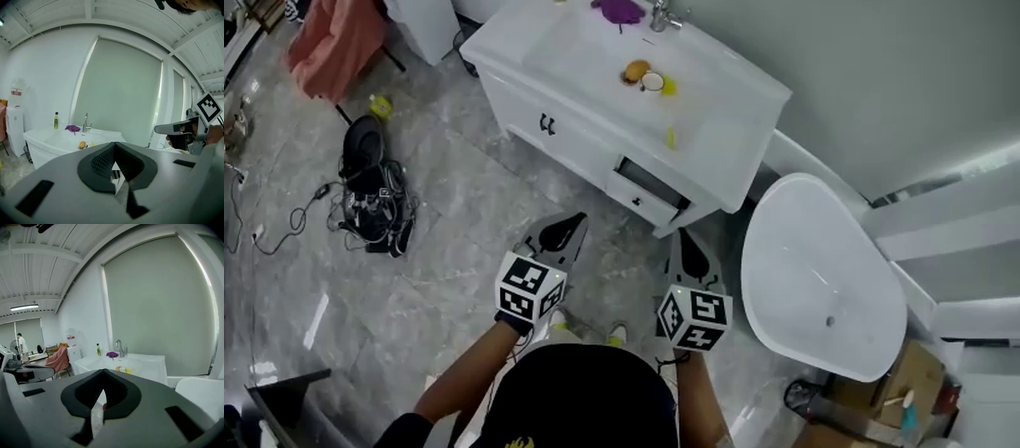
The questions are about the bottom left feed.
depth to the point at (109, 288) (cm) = 103
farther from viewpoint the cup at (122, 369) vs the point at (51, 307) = point at (51, 307)
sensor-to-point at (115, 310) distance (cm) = 106
